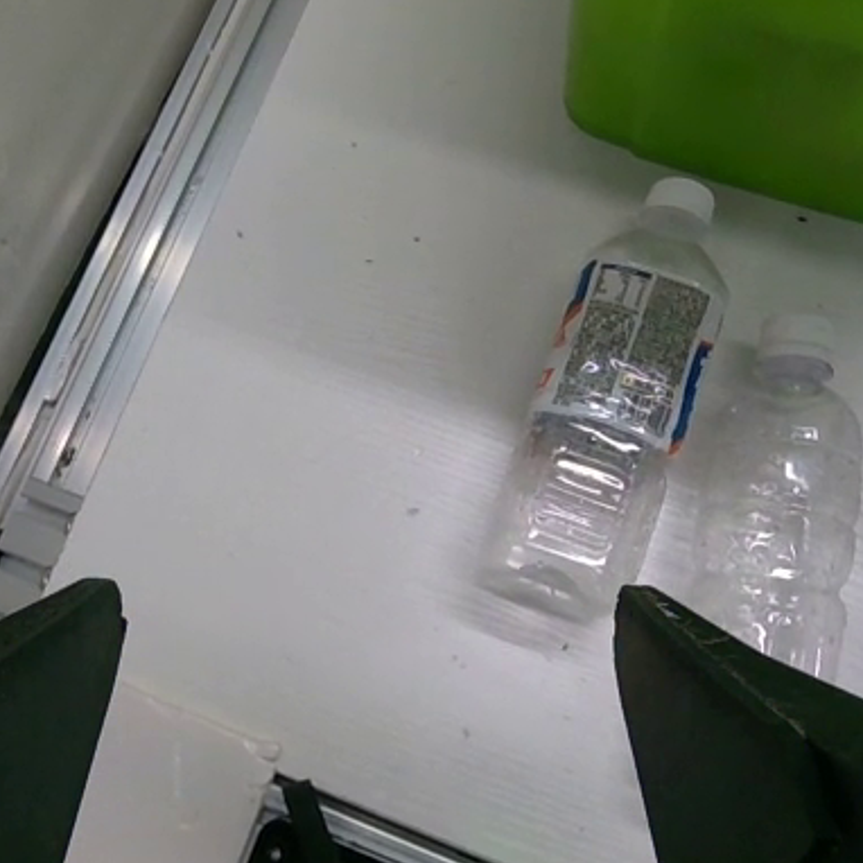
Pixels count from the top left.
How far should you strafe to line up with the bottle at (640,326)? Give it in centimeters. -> To be in line with the bottle at (640,326), the fingertips should slide 10.4 centimeters right.
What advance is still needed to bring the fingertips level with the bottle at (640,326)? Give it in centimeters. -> The approach-axis offset between the TCP and the bottle at (640,326) is 20.2 centimeters.
